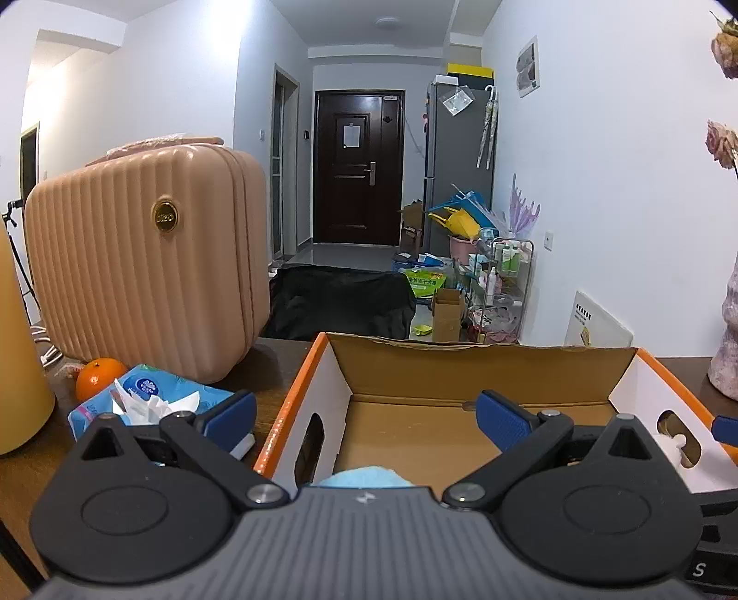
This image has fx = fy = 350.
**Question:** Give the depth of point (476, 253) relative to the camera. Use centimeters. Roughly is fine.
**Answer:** Approximately 207 centimeters.

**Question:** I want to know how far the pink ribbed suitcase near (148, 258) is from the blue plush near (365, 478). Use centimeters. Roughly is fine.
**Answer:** Approximately 25 centimeters.

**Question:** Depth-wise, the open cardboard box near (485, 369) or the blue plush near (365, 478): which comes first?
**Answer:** The blue plush.

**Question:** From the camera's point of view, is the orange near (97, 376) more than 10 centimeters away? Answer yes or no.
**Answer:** Yes.

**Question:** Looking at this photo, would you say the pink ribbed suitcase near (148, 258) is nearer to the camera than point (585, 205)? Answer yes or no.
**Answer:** Yes.

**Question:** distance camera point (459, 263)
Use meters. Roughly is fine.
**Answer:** Approximately 2.42 meters.

